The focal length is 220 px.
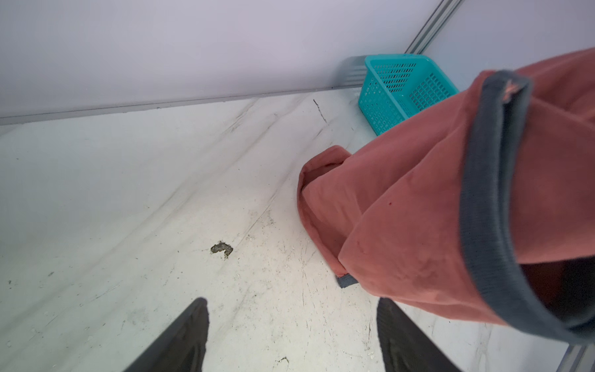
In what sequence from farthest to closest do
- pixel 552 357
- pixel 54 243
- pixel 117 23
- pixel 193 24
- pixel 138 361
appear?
pixel 552 357, pixel 193 24, pixel 117 23, pixel 54 243, pixel 138 361

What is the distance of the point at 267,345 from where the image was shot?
30.2 centimetres

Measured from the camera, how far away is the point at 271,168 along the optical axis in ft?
1.402

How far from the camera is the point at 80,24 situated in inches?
11.49

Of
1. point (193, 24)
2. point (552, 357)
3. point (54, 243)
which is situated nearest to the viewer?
point (54, 243)

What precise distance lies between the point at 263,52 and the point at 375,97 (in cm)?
26.6

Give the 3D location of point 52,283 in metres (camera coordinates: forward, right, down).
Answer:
(0.263, -0.290, 0.109)

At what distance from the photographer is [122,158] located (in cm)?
34.9

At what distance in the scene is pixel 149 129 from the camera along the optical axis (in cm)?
38.5

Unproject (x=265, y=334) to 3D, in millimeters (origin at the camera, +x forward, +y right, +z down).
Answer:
(307, -44, 190)

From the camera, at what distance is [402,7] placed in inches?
19.92

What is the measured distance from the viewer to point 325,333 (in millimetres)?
331

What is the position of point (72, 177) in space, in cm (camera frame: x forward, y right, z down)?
(31.6, -32.1, -1.1)

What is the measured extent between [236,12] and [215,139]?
199mm

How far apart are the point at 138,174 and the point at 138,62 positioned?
0.171m

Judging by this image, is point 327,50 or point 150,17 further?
point 327,50

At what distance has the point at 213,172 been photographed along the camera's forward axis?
387mm

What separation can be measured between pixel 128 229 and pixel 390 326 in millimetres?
354

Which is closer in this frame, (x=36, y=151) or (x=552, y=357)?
(x=36, y=151)

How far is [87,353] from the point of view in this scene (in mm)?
247

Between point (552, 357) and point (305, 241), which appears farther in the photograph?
point (552, 357)

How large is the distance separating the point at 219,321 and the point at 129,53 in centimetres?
39.5

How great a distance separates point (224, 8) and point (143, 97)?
21.1 centimetres
